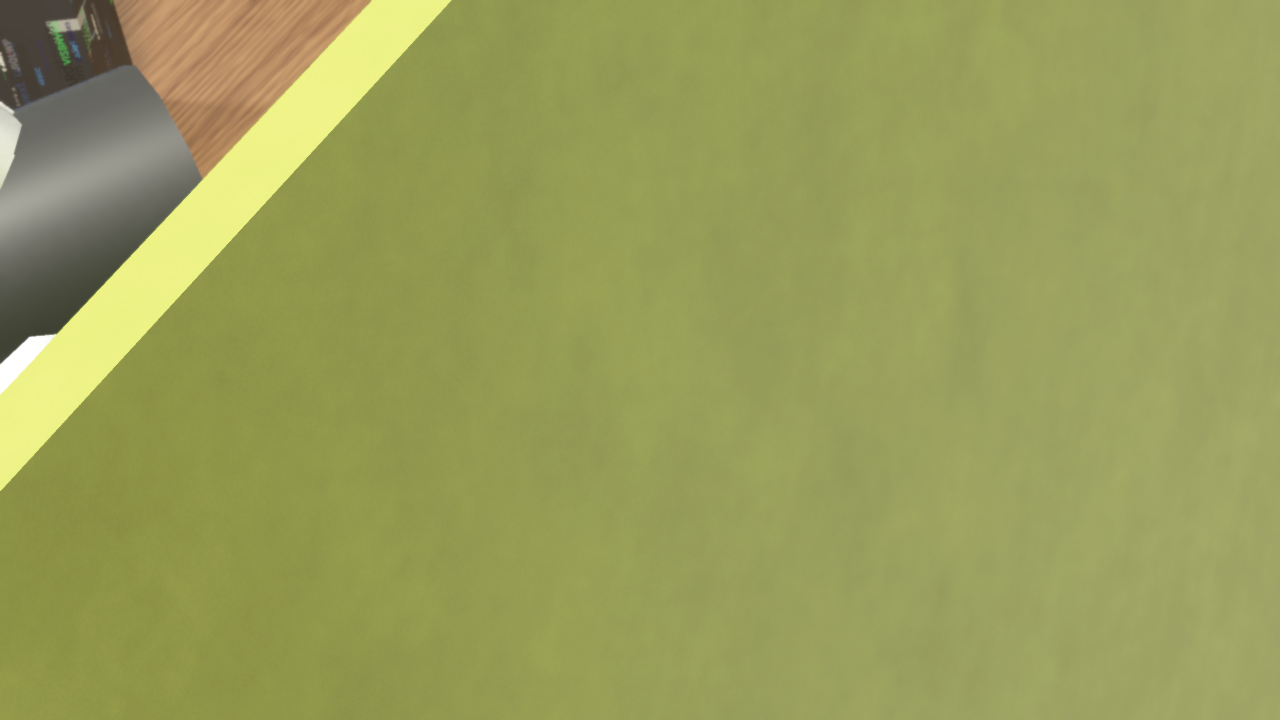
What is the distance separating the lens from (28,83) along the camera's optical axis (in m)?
1.762

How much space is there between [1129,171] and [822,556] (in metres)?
0.242

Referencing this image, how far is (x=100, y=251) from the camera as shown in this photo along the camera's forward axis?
3.674ft

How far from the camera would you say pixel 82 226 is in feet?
3.673

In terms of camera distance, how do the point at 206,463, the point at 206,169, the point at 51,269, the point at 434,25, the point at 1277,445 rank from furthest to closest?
the point at 206,169
the point at 1277,445
the point at 51,269
the point at 434,25
the point at 206,463

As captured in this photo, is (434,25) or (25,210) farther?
(25,210)

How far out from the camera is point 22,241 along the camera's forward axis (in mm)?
1115

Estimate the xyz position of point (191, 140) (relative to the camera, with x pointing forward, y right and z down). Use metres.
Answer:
(1.787, -0.212, -0.104)

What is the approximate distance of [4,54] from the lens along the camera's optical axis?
1.753m

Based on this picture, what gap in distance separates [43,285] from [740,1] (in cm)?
23.2

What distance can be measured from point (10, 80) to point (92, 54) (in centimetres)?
4.1

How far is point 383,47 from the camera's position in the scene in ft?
2.918

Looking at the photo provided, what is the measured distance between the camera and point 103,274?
44.12 inches

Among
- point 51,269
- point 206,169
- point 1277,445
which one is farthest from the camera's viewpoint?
point 206,169

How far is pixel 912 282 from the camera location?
116.1cm

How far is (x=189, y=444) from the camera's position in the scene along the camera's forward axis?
0.833m

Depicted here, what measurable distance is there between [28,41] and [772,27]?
767mm

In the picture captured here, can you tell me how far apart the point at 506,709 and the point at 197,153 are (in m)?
0.840

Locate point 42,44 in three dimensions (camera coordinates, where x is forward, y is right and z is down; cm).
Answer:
(174.8, -27.6, -14.6)

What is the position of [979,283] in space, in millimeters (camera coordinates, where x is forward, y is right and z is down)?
(1206, 108, -24)

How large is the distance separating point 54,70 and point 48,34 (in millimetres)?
20

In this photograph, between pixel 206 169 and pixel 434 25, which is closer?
pixel 434 25
